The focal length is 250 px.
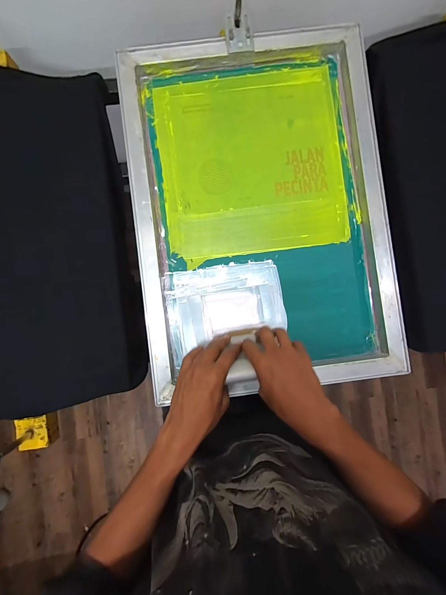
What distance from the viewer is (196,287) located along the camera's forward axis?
48.5 cm

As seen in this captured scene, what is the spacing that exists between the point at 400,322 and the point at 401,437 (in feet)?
4.389

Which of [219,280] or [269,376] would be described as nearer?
[269,376]

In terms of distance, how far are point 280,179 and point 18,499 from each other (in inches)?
73.76

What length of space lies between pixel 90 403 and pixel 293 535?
4.468ft

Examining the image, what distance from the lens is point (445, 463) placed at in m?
1.383

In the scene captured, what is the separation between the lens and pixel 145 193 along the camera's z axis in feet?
1.531

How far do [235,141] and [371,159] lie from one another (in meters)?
0.257

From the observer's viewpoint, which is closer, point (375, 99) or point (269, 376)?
point (269, 376)

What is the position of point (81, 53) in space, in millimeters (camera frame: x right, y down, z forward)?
(-322, -556, 578)

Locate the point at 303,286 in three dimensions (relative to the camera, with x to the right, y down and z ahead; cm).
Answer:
(15.8, -2.1, 49.6)

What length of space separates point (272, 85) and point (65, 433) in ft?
5.264

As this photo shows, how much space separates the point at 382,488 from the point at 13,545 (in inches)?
72.14

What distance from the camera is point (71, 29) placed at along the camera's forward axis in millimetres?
544

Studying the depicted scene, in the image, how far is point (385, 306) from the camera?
467 millimetres

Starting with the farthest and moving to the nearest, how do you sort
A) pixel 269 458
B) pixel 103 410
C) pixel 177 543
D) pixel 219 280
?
pixel 103 410
pixel 219 280
pixel 269 458
pixel 177 543

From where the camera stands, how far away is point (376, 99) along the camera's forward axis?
0.509 metres

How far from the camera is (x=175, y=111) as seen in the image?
50.1 cm

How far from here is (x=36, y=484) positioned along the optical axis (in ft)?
4.065

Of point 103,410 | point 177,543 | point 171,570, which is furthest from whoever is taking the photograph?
point 103,410

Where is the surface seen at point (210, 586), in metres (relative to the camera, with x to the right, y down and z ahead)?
(-0.009, 0.201, 0.172)

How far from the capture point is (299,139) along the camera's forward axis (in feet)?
1.646
